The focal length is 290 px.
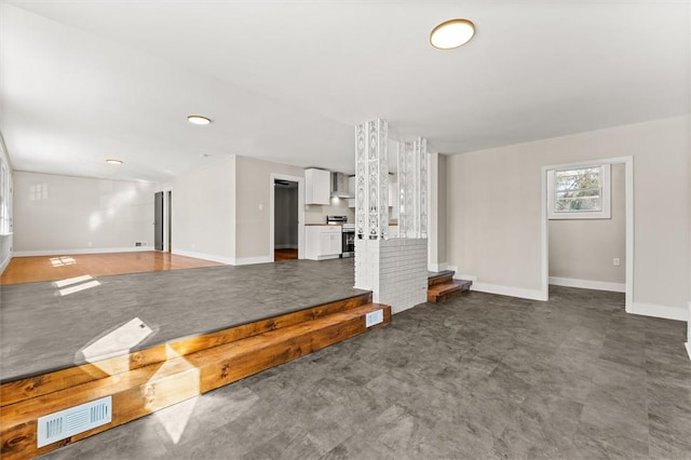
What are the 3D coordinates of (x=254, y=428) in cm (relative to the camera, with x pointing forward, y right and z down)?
(156, -49, 106)

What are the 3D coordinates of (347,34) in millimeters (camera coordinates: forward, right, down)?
(1981, 11, -1335)

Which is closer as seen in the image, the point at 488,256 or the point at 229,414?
the point at 229,414

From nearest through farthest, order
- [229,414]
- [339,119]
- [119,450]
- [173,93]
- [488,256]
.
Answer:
[119,450] → [229,414] → [173,93] → [339,119] → [488,256]

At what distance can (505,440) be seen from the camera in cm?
150

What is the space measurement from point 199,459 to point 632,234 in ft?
16.2

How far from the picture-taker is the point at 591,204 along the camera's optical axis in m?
5.09

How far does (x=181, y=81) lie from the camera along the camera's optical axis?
2734 millimetres

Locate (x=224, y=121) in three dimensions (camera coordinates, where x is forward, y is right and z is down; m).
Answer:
(3.85, -1.61, -1.44)

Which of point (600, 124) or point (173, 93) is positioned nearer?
point (173, 93)

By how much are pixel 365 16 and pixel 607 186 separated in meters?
5.33

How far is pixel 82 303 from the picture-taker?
2889 mm

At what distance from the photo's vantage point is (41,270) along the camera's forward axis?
5145 mm

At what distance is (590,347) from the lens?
265cm

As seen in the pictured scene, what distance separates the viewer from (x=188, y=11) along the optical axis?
5.79 ft

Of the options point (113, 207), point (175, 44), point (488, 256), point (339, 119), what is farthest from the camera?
point (113, 207)

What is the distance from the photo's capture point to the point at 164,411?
66.9 inches

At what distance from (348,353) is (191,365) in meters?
1.21

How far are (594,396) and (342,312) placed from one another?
2.06 m

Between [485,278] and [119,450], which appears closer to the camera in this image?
[119,450]

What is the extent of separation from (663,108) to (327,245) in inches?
223

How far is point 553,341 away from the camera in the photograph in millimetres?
2775

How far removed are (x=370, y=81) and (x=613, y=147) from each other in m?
3.49
